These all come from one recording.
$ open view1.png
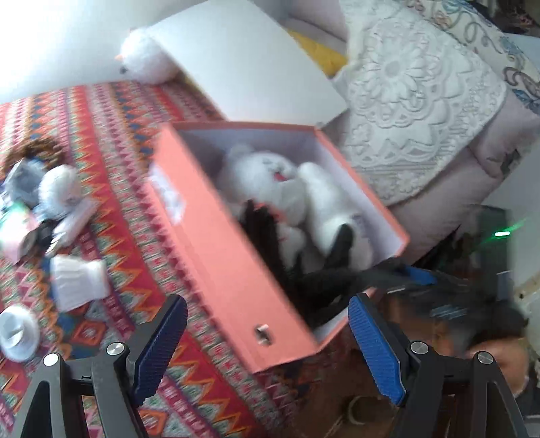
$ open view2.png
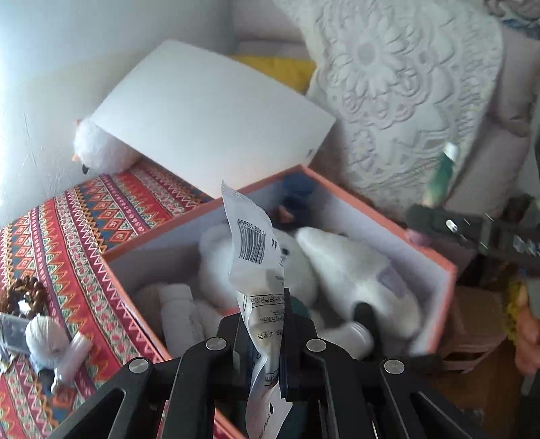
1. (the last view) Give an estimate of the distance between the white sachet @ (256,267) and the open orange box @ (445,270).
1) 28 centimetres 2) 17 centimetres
1
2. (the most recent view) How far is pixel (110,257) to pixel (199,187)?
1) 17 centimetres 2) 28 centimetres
2
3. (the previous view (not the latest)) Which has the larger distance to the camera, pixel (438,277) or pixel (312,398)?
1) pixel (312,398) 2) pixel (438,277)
1
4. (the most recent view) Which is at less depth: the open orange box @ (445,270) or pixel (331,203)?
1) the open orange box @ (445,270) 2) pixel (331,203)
1
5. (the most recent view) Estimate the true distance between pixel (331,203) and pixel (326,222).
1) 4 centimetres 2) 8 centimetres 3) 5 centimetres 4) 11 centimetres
1
